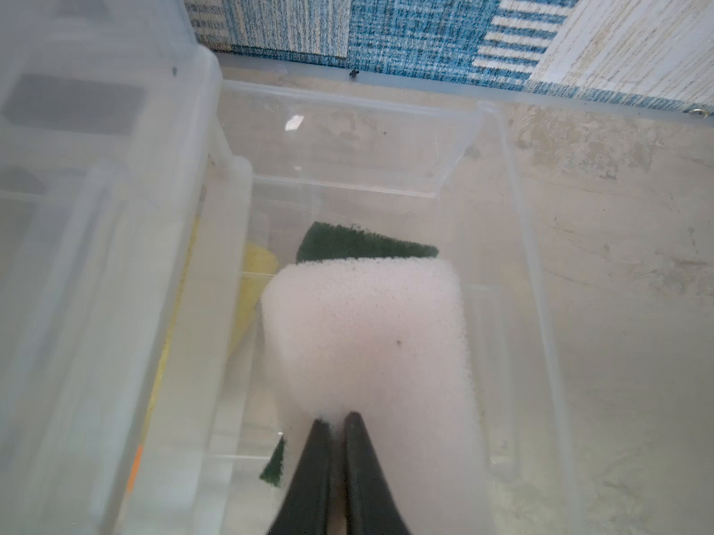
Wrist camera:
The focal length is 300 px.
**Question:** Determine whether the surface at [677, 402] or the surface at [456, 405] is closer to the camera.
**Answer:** the surface at [456, 405]

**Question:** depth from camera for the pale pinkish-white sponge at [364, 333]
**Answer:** 0.114 m

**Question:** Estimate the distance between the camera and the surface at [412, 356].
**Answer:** 0.117 m

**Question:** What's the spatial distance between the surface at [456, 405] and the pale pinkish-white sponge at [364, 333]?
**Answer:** 0.044 m

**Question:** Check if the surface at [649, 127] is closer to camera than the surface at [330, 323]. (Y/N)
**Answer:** N

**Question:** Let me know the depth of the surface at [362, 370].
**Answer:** 0.109 m

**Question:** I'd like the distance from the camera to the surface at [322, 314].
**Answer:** 0.111 m

